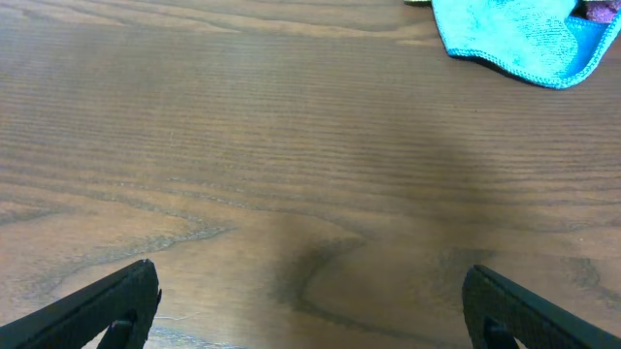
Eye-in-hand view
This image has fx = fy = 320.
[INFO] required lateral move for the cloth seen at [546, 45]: right
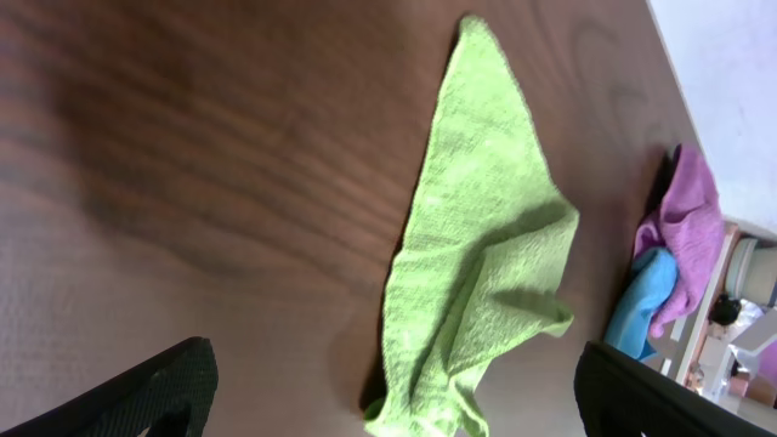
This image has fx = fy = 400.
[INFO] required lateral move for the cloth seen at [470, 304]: right
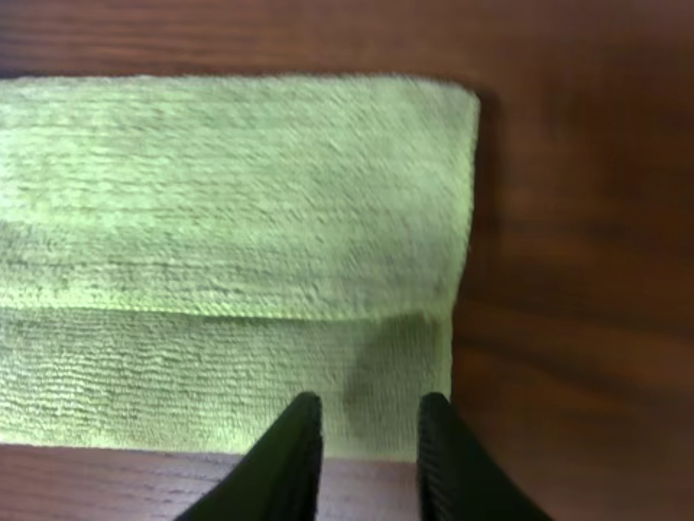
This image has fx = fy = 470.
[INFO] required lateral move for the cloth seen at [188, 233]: left
